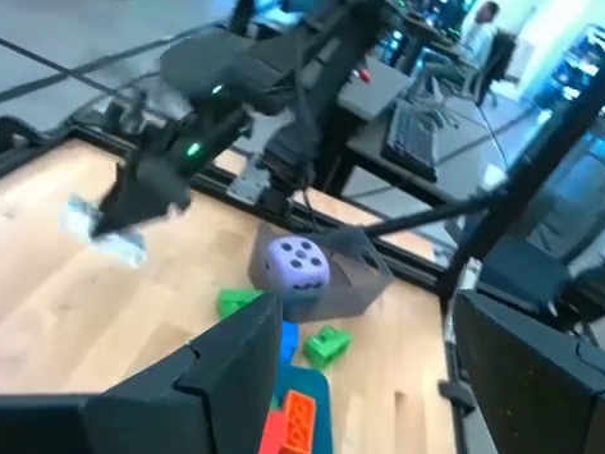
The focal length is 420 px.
> For this image, determine the depth of the surface at (x=241, y=189). I need it in mm.
around 774mm
> Which of the two, the surface at (x=489, y=224) or the surface at (x=534, y=87), is further from the camera?
the surface at (x=534, y=87)
> Checking: how far is the surface at (x=270, y=23) from my camera right now (mm)?
around 1053mm
